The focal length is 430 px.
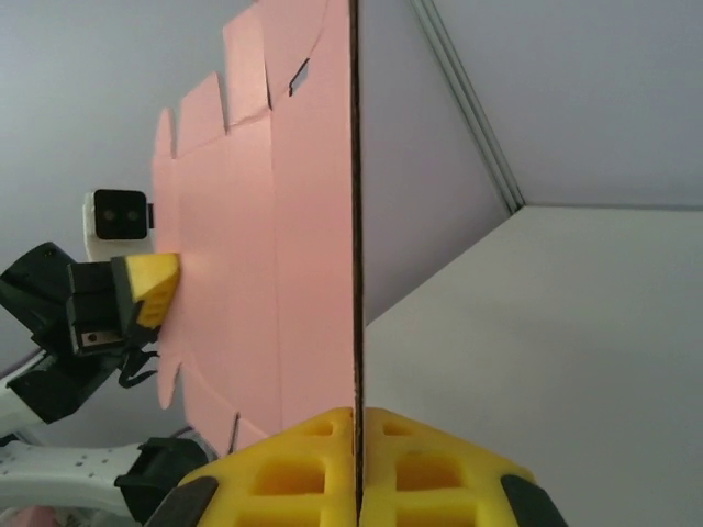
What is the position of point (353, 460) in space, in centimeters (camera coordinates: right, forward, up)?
(0.0, 6.9, -3.2)

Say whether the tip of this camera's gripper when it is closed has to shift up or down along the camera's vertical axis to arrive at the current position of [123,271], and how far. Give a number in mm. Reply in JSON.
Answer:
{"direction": "up", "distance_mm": 29}

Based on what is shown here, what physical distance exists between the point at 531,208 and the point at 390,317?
358 mm

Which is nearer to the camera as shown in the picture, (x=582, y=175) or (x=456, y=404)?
(x=456, y=404)

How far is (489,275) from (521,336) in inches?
7.49

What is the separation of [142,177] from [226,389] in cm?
56.2

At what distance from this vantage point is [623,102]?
2.044 ft

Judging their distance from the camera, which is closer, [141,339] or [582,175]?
[141,339]

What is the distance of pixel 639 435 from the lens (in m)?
0.355

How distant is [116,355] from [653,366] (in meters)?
0.499

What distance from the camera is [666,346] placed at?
41.2 centimetres

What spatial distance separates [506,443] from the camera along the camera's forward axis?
421mm

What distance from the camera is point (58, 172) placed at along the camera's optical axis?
642 mm

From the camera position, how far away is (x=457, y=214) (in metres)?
0.921

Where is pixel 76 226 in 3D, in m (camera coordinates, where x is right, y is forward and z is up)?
(-0.430, 0.660, 0.056)

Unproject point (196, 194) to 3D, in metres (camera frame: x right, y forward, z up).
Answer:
(-0.093, 0.254, 0.040)

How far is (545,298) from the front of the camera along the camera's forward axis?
579mm

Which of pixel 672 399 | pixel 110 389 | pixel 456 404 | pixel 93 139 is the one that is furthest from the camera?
pixel 110 389

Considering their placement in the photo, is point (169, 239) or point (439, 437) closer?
point (439, 437)

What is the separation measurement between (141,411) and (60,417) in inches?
15.43

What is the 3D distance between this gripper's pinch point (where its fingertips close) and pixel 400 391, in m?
0.515

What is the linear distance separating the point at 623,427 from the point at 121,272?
428 millimetres

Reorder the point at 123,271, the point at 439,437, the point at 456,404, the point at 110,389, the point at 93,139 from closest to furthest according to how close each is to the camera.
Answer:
the point at 439,437
the point at 123,271
the point at 456,404
the point at 93,139
the point at 110,389

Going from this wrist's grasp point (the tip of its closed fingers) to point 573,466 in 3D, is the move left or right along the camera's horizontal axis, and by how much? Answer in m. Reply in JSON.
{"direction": "right", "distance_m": 0.188}

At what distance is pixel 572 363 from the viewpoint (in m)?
0.458

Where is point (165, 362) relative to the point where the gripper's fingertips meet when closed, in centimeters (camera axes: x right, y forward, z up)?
(-14.7, 23.7, -4.2)

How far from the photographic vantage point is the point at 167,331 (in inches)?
12.75
